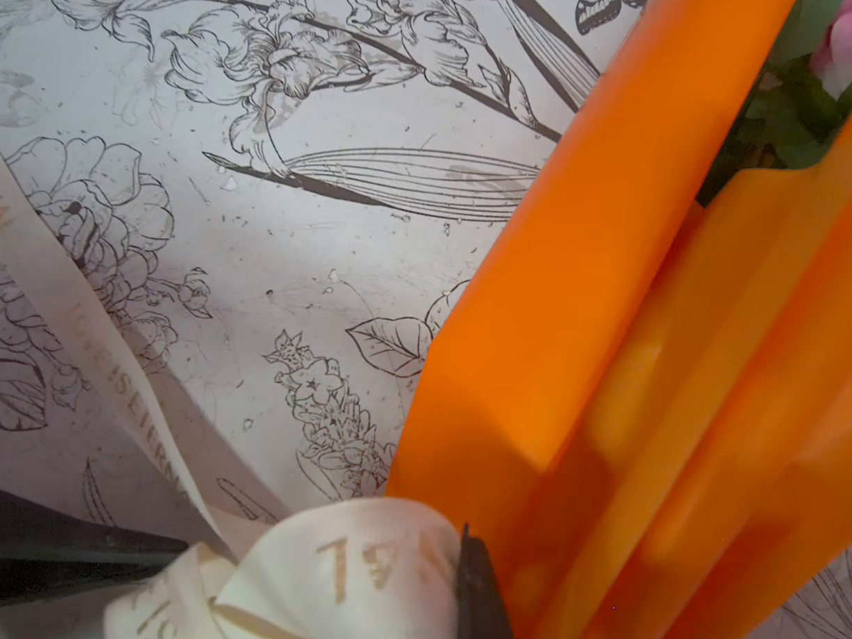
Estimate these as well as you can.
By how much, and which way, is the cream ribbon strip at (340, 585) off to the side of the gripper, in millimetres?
left by 17
